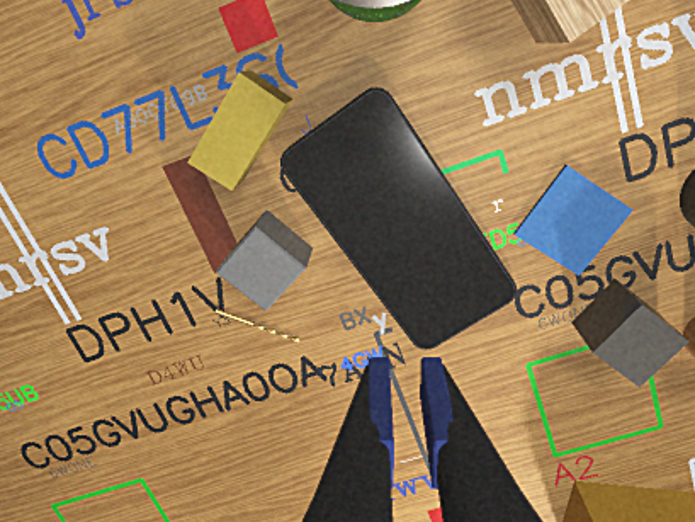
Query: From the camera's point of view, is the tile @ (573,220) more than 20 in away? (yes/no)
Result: no
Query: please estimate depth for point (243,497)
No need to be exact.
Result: approx. 17 in
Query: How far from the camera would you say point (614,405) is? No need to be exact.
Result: approx. 15 in
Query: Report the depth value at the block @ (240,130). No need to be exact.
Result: approx. 12 in
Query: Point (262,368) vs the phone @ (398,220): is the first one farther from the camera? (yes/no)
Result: yes
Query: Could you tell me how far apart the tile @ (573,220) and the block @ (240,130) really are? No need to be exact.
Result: approx. 8 in
